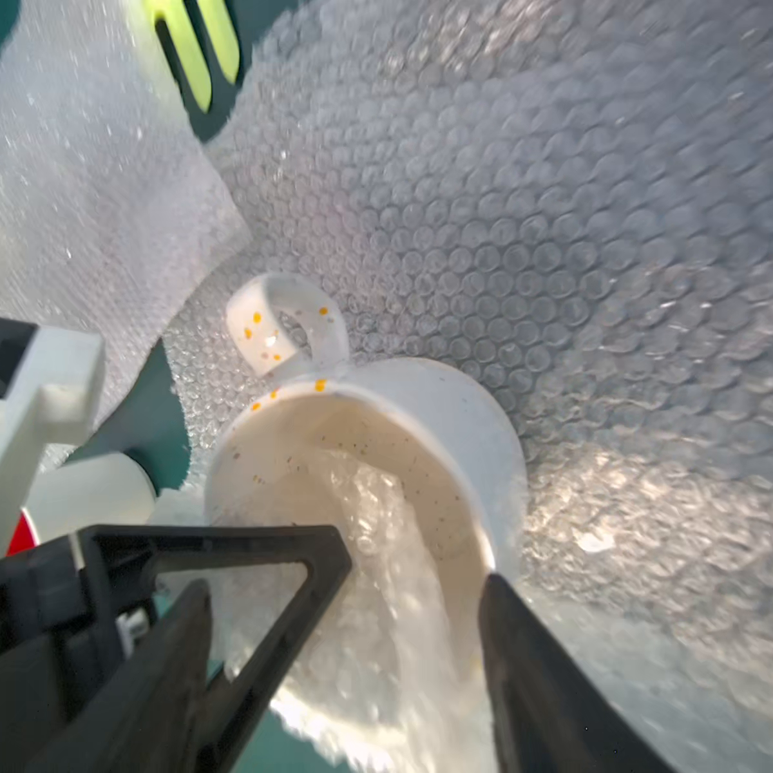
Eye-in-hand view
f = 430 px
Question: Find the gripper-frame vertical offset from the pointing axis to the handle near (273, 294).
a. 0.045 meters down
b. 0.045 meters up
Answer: b.

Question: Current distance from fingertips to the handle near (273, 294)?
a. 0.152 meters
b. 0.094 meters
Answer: b.

